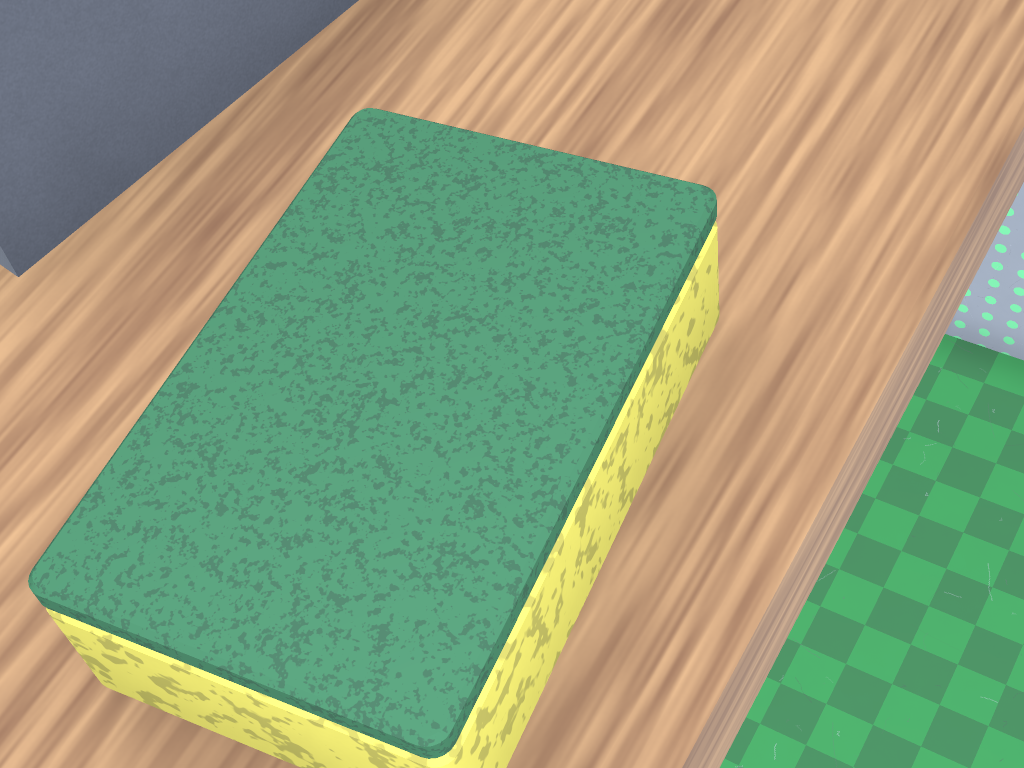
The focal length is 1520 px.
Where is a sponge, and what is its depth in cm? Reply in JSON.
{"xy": [395, 451], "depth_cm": 23.4}
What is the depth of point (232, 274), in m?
0.307
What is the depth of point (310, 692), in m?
0.210
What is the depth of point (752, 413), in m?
0.271
